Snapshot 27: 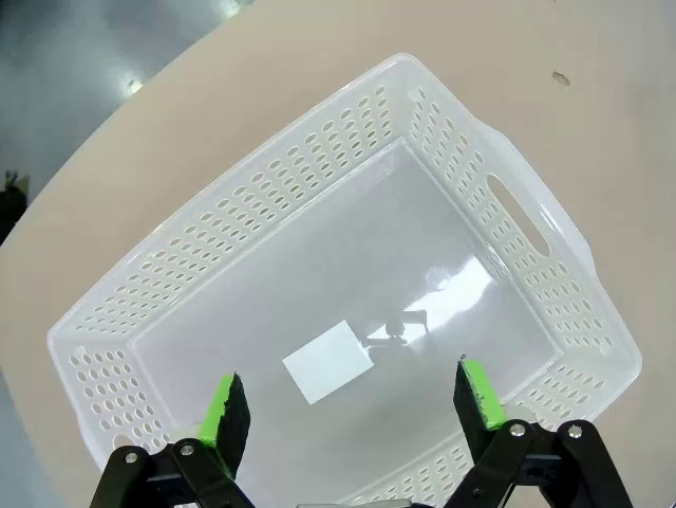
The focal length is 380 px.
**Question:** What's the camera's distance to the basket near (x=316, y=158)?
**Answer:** 221 millimeters

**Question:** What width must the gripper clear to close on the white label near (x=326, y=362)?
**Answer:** 35 millimeters

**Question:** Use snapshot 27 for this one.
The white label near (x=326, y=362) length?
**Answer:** 51 millimeters

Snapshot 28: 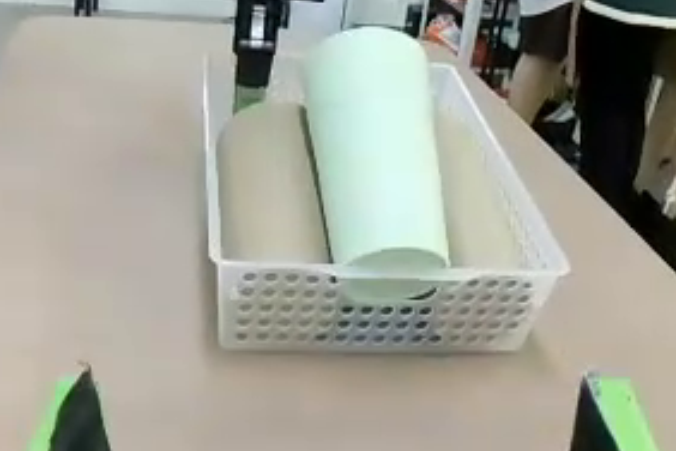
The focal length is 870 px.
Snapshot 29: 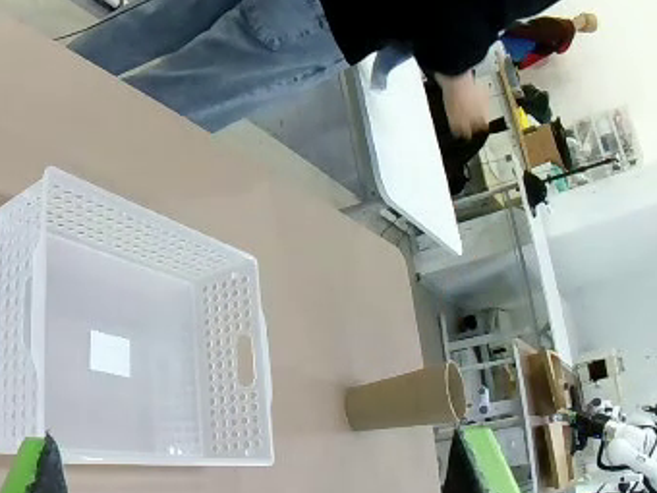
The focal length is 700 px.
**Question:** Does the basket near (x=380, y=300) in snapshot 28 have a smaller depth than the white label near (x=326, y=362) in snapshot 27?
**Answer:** nope

